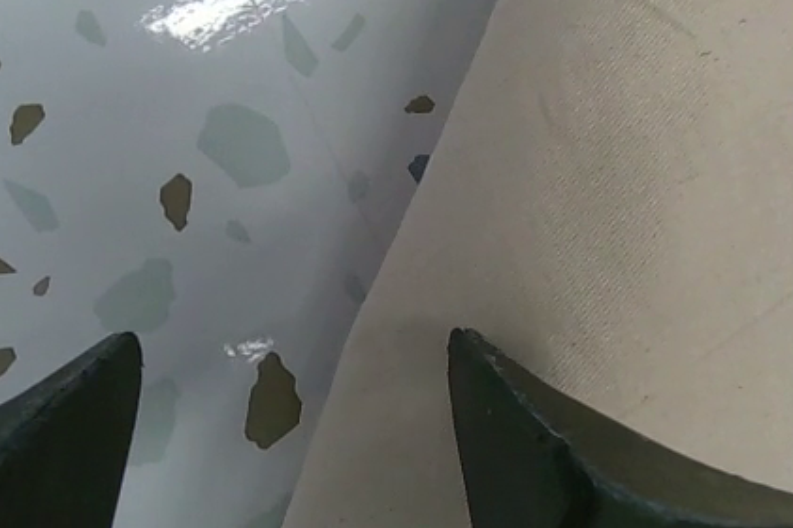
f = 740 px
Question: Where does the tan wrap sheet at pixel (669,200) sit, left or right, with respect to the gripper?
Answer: Right.

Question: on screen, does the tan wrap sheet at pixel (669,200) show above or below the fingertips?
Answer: Above.

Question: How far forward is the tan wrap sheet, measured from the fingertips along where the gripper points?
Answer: 1.4 centimeters.

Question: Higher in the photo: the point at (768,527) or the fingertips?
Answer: The fingertips.

